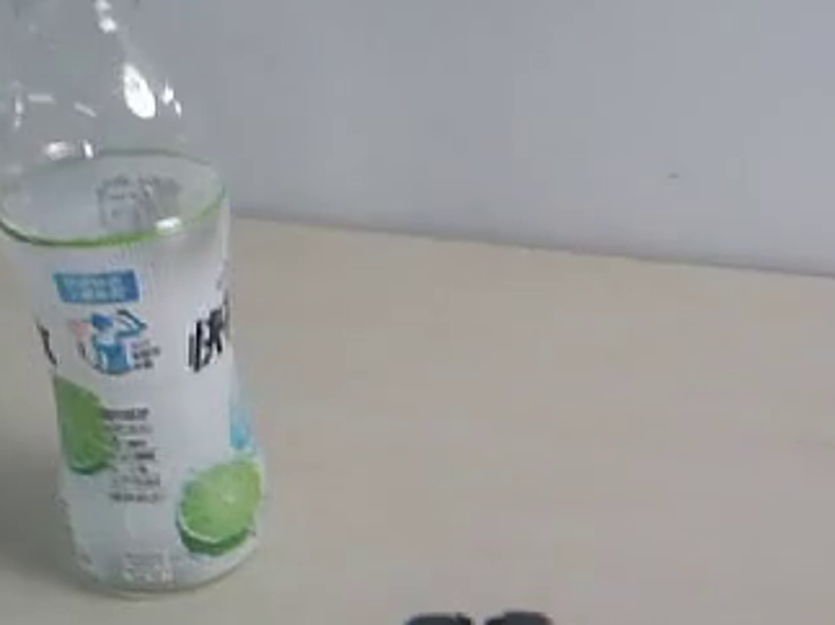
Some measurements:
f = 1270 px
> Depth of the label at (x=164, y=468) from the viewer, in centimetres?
About 38.6 centimetres from the camera.
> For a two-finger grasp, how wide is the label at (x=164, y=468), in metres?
My estimate is 0.052 metres.
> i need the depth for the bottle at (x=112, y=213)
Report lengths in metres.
The camera is 0.350 metres from the bottle at (x=112, y=213).
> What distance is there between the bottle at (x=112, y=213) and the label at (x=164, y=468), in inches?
Roughly 3.2 inches in a straight line.
